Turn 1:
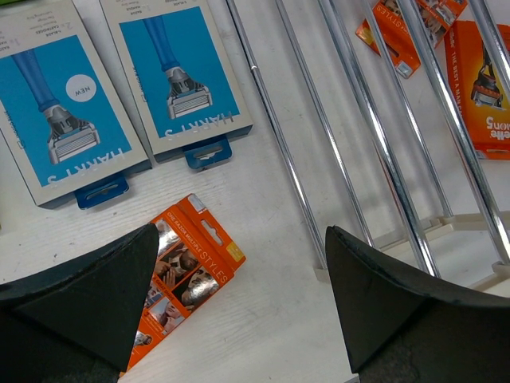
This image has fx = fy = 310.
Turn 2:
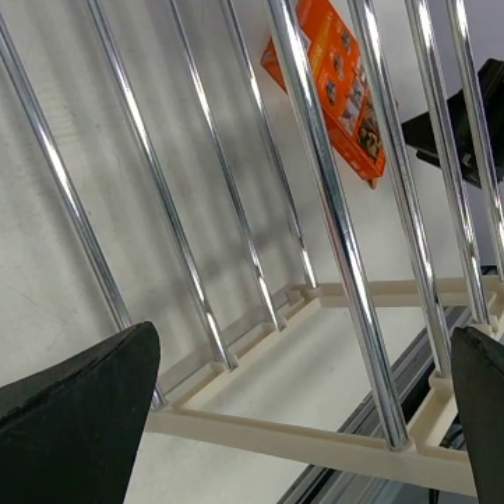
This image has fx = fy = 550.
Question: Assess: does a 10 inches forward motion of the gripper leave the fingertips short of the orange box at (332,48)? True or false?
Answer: True.

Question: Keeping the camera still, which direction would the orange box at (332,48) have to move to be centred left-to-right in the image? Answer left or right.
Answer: Left.

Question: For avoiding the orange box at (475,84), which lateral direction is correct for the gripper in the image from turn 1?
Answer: Left.

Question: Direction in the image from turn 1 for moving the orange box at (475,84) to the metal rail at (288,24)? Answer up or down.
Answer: Up.

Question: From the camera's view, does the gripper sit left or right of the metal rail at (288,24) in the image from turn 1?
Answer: Left.

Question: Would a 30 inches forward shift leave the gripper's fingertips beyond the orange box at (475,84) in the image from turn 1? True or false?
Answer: True.

